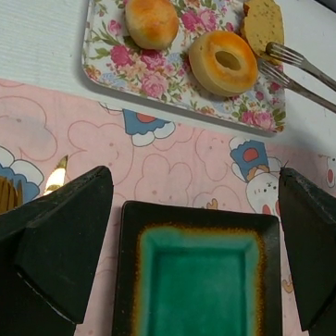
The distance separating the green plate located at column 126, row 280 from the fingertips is 22cm.
